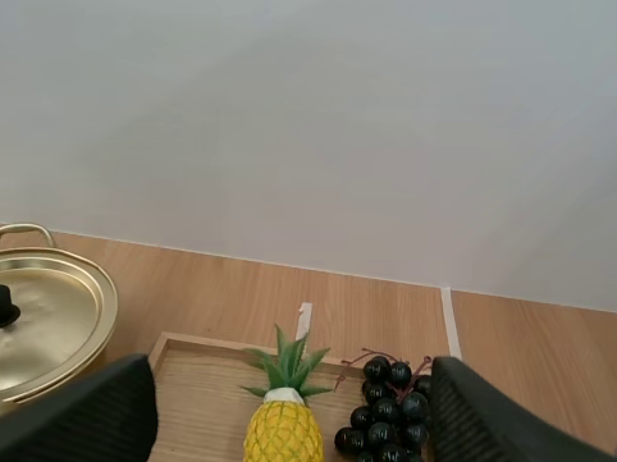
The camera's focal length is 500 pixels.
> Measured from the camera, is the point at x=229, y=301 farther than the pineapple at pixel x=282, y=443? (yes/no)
Yes.
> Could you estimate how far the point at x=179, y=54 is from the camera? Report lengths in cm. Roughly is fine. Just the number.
47
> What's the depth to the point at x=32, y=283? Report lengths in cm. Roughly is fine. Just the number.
44
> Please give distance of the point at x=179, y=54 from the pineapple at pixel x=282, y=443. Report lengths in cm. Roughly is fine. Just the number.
35
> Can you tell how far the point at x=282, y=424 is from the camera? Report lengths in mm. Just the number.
359
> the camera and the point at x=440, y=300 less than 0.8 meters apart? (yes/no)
Yes.
